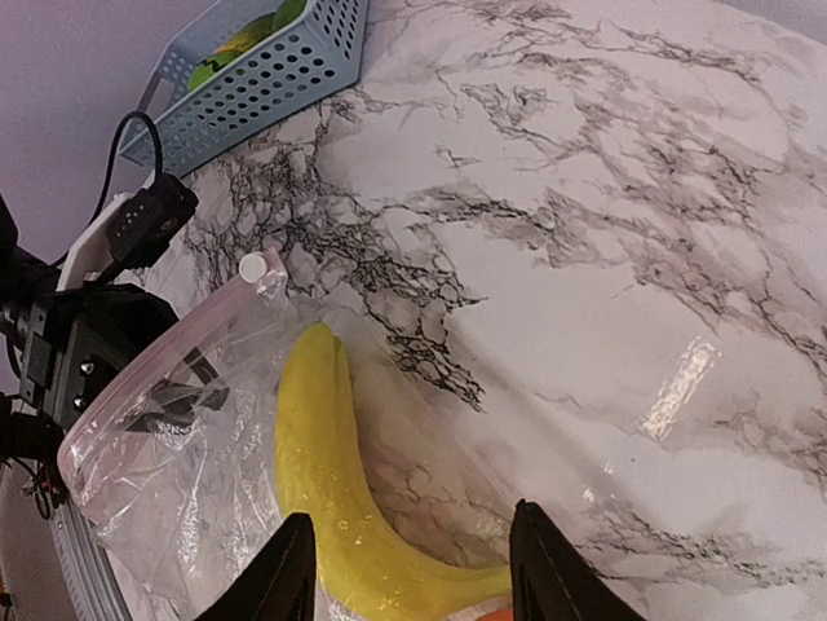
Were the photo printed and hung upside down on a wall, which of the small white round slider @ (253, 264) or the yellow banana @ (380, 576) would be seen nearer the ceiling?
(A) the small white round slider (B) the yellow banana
(B) the yellow banana
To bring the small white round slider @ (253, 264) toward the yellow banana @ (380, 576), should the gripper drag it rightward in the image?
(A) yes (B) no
(A) yes
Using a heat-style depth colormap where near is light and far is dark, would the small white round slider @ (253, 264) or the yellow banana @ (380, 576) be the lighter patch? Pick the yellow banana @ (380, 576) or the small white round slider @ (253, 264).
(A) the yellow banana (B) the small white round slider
(A) the yellow banana
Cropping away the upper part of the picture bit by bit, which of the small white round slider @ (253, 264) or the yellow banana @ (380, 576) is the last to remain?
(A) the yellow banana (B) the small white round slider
(A) the yellow banana
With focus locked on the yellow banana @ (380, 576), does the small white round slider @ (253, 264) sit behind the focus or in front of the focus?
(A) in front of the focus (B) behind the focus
(B) behind the focus
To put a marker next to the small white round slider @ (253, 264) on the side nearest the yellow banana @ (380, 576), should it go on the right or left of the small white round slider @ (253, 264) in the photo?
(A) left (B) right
(B) right
